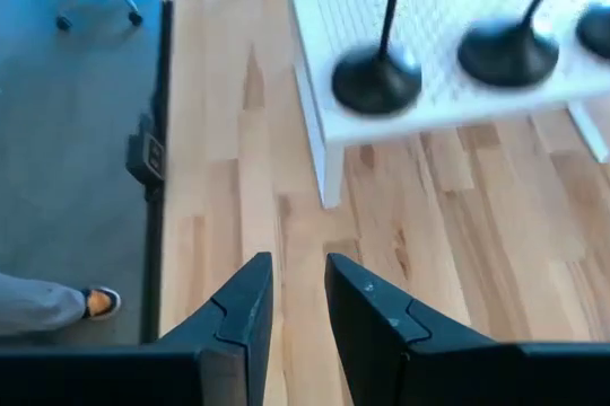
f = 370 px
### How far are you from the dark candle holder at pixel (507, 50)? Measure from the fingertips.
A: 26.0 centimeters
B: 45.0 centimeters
A

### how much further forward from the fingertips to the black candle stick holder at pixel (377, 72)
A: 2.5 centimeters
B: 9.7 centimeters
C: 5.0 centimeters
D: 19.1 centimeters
D

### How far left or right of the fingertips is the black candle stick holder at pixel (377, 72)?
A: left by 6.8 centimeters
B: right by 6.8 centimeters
B

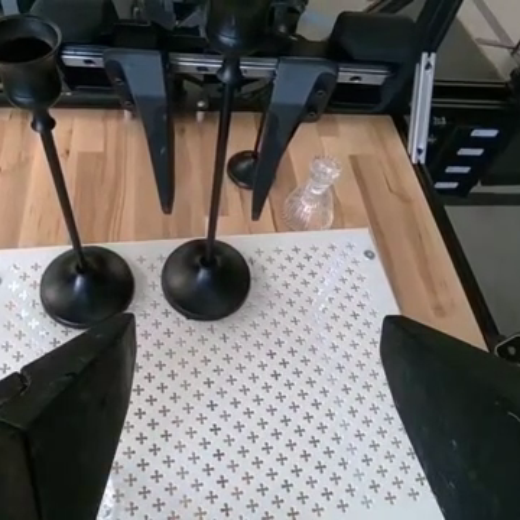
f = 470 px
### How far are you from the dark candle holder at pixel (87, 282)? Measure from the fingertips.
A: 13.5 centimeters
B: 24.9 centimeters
B

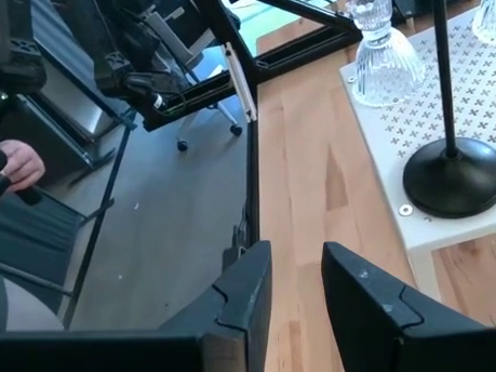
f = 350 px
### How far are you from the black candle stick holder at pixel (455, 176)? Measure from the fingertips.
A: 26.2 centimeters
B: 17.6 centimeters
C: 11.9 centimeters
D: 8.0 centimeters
B

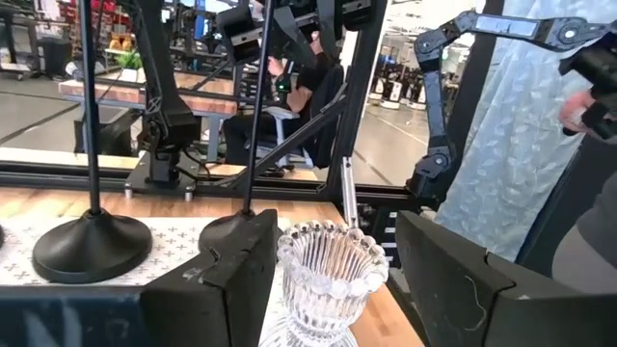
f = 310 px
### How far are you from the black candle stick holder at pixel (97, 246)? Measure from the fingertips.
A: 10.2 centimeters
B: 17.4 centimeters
B

